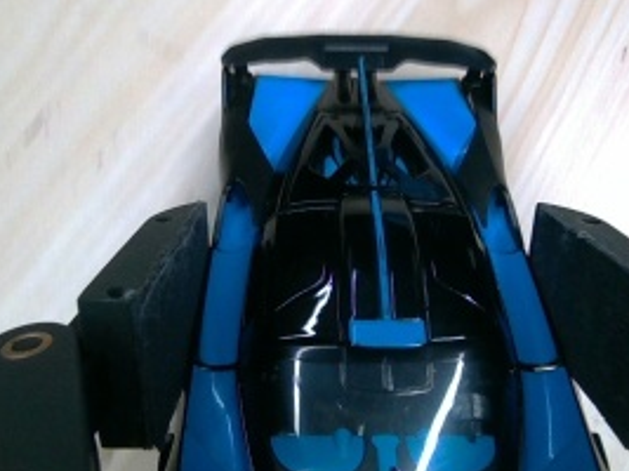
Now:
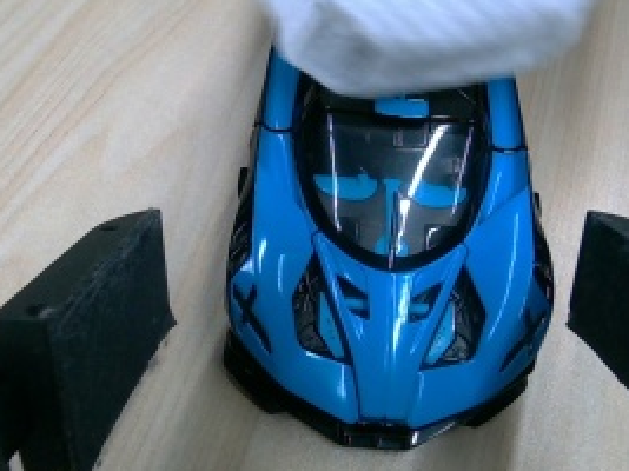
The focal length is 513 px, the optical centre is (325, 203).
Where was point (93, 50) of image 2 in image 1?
out of view
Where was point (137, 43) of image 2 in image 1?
out of view
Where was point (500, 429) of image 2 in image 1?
out of view
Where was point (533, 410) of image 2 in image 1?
out of view
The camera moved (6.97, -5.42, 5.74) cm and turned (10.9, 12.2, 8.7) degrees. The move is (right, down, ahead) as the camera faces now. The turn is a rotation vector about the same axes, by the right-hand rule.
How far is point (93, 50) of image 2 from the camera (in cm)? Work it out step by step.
Same point in image 1: out of view, so can't triangulate
Estimated depth ≈ 15.6 cm
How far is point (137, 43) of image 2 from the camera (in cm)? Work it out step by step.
Same point in image 1: out of view, so can't triangulate
Estimated depth ≈ 15.8 cm
